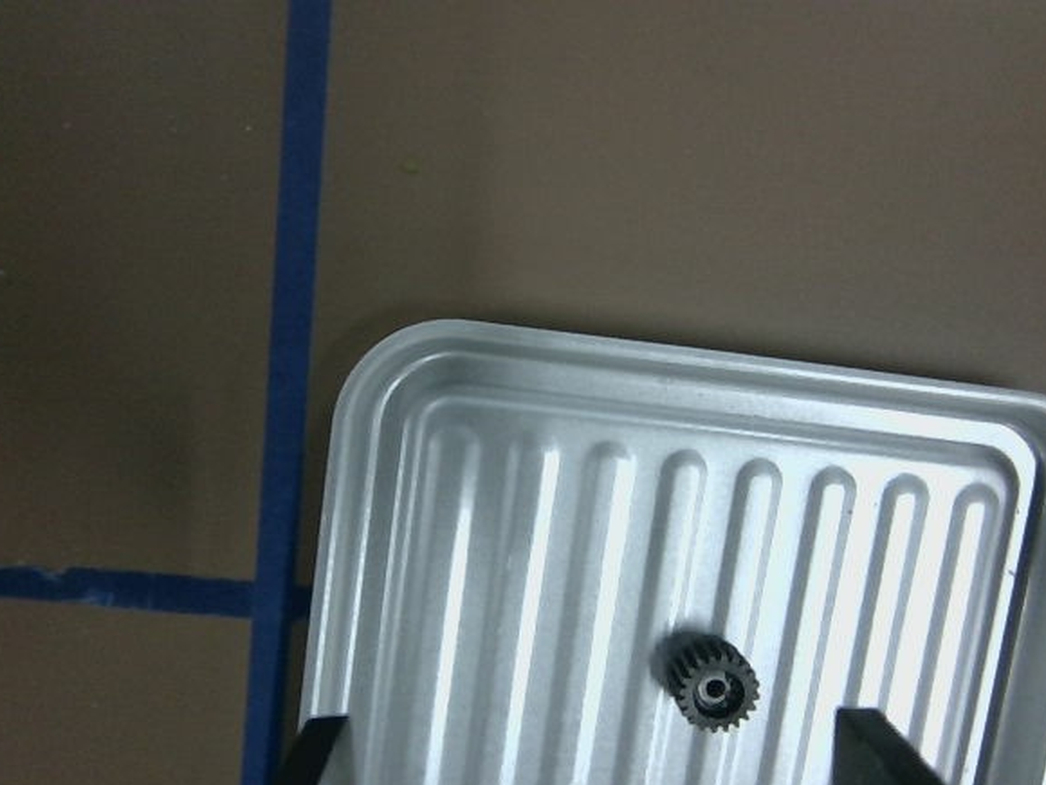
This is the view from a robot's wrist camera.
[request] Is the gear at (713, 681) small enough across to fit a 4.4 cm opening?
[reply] Yes
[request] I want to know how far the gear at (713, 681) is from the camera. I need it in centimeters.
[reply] Roughly 22.2 cm from the viewpoint.
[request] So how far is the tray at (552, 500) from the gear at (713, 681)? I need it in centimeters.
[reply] Roughly 6.4 cm.
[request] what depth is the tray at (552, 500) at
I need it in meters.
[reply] About 0.217 m from the camera.
